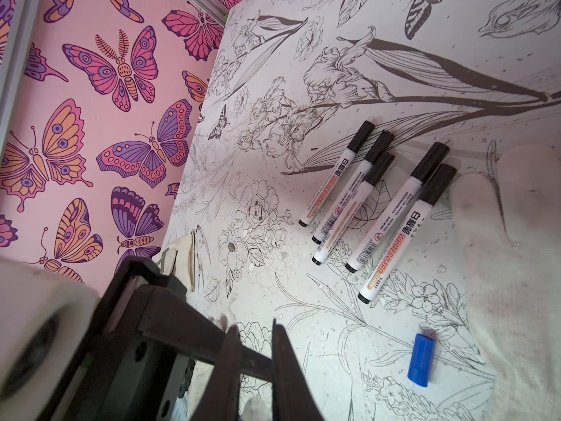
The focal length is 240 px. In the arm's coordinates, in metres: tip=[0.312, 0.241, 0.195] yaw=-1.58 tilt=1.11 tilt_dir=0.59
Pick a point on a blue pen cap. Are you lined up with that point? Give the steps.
Blue pen cap: at (423, 349)
Where the gripper would land if lowered straight down: (412, 323)
Error right in the picture ≈ 0.007 m
Error up in the picture ≈ -0.018 m
Picture right, in the arm's axes = (cos(yaw), sin(yaw)) = (cos(-1.58), sin(-1.58)) = (-0.009, -1.000)
Picture up, in the arm's axes = (-sin(yaw), cos(yaw)) = (1.000, -0.009)
Move = error right × picture right + error up × picture up = 0.007 × (-0.009, -1.000) + (-0.018) × (1.000, -0.009) = (-0.018, -0.007) m
Goal = tip + move = (0.312, 0.241) + (-0.018, -0.007) = (0.294, 0.234) m
Distance to move = √((-0.018)² + (-0.007)²) = 0.019 m
Lined up (within 0.02 m)? 0.019 < 0.02, so yes
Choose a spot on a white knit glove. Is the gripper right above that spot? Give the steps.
White knit glove: at (530, 264)
Where the gripper would land if lowered straight down: (412, 323)
Error right in the picture ≈ 0.082 m
Error up in the picture ≈ 0.039 m
Picture right, in the arm's axes = (cos(yaw), sin(yaw)) = (cos(-1.58), sin(-1.58)) = (-0.009, -1.000)
Picture up, in the arm's axes = (-sin(yaw), cos(yaw)) = (1.000, -0.009)
Move = error right × picture right + error up × picture up = 0.082 × (-0.009, -1.000) + 0.039 × (1.000, -0.009) = (0.038, -0.082) m
Goal = tip + move = (0.312, 0.241) + (0.038, -0.082) = (0.350, 0.159) m
Distance to move = √(0.038² + (-0.082)²) = 0.090 m
Lined up (within 0.02 m)? 0.090 ≥ 0.02, so no
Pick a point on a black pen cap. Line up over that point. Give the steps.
Black pen cap: at (366, 127)
Where the gripper would land if lowered straight down: (412, 323)
Error right in the picture ≈ 0.000 m
Error up in the picture ≈ 0.186 m
Picture right, in the arm's axes = (cos(yaw), sin(yaw)) = (cos(-1.58), sin(-1.58)) = (-0.009, -1.000)
Picture up, in the arm's axes = (-sin(yaw), cos(yaw)) = (1.000, -0.009)
Move = error right × picture right + error up × picture up = 0.000 × (-0.009, -1.000) + 0.186 × (1.000, -0.009) = (0.186, -0.002) m
Goal = tip + move = (0.312, 0.241) + (0.186, -0.002) = (0.498, 0.239) m
Distance to move = √(0.186² + (-0.002)²) = 0.186 m
Lined up before moving (within 0.02 m)? 0.186 ≥ 0.02, so no
